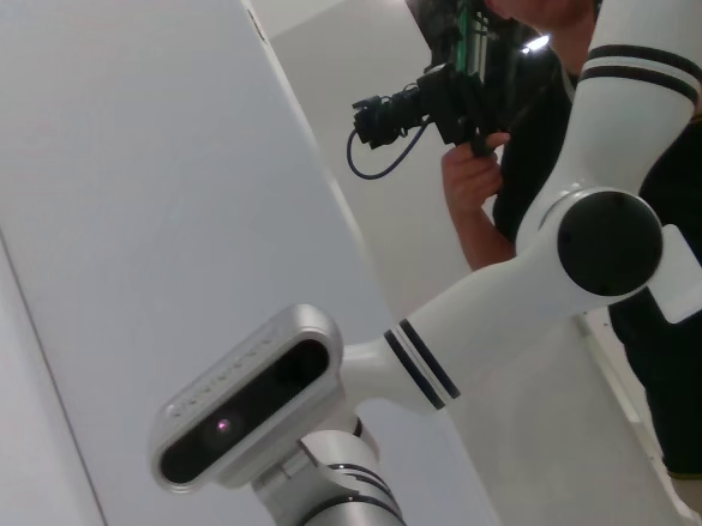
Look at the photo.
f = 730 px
I'd like the distance from the camera to the point at column 313, row 78. Use centimeters. No need to be exact. Format: JSON
=> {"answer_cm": 172}
Give the depth of the point at column 497, row 308 relative to the camera. Use centimeters. No need to be exact. Format: JSON
=> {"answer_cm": 46}
Any idea how far the point at column 36, row 429 is from the point at column 472, row 502 in centimeters? No need to be exact. Format: JSON
=> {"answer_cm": 44}
Depth estimate for the point at column 472, row 502, please. Use centimeters. No need to be exact. Format: JSON
=> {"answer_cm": 72}
Report the depth value at the point at column 467, row 316. Use centimeters. No need to be exact. Format: JSON
=> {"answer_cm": 46}
The point at column 91, row 314 is it farther from camera than the point at column 672, row 517? Format: JSON
=> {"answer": false}
